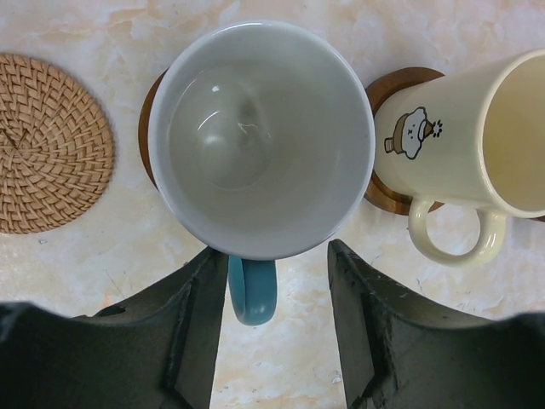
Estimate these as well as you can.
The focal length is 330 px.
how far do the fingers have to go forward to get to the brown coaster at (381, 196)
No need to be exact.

about 8cm

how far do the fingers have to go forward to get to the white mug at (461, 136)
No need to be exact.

about 5cm

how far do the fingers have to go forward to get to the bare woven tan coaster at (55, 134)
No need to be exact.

about 7cm

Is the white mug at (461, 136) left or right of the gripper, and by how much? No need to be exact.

9cm right

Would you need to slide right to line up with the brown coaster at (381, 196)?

yes

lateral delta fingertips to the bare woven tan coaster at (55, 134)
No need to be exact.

13cm left

